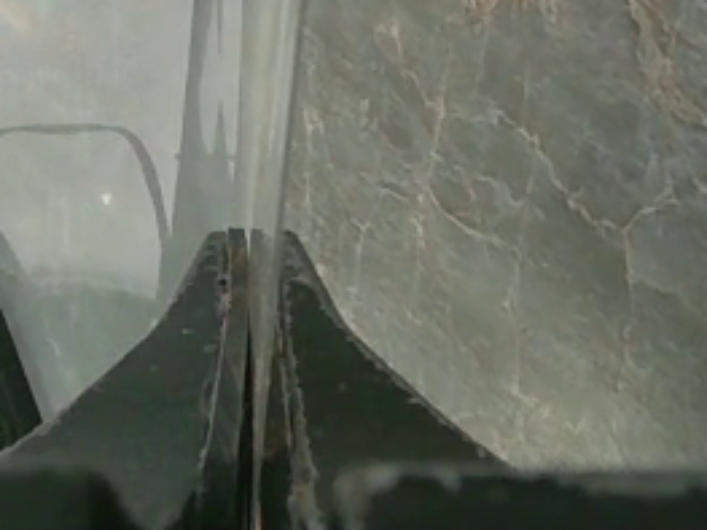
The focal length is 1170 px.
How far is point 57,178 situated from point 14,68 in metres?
0.051

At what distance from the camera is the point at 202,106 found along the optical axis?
0.807 ft

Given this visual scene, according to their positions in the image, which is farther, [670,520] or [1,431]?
[1,431]

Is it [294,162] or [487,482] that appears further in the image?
[294,162]

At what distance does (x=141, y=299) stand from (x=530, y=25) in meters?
0.153

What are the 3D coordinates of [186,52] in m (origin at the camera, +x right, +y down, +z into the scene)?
(-0.037, -0.047, 0.250)

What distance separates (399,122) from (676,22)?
0.188 ft

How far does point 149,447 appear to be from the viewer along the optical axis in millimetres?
81

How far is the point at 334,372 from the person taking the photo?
0.097 m

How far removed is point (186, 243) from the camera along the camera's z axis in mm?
258

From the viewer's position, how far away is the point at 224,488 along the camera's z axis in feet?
0.238

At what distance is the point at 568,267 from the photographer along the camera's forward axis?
0.156 meters

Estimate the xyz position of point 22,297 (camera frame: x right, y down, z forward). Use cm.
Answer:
(-10.5, 1.0, 36.4)

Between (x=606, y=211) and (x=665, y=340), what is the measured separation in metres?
0.017

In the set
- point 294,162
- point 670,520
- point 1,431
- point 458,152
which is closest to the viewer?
point 670,520

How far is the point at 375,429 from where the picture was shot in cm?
8.5

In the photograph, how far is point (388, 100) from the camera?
18.7 cm

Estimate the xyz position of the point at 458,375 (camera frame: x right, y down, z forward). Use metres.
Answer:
(0.015, 0.016, 0.178)

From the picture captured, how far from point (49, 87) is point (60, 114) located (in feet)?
0.043

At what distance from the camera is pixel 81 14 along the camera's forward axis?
0.992ft

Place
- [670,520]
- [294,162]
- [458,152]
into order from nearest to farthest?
[670,520] → [458,152] → [294,162]
